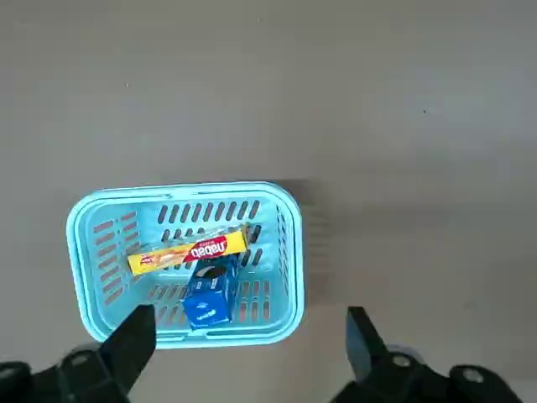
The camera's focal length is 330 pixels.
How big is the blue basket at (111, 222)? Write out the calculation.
Actual size ≈ 32.0 cm
Opposite edges: (72, 271), (302, 260)
Size in the image = √((302 - 72)² + (271 - 260)²) = 230 px
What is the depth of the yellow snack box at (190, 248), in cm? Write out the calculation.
Actual size ≈ 20.1 cm
Opposite edges: (129, 262), (247, 236)
Size in the image = √((247 - 129)² + (262 - 236)²) = 121 px
Depth = focal length × actual size / size in the image = 330 × 20.1 / 121 = 54.8 cm
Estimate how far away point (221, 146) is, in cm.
59.9
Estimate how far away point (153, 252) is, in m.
0.536
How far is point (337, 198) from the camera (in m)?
0.615
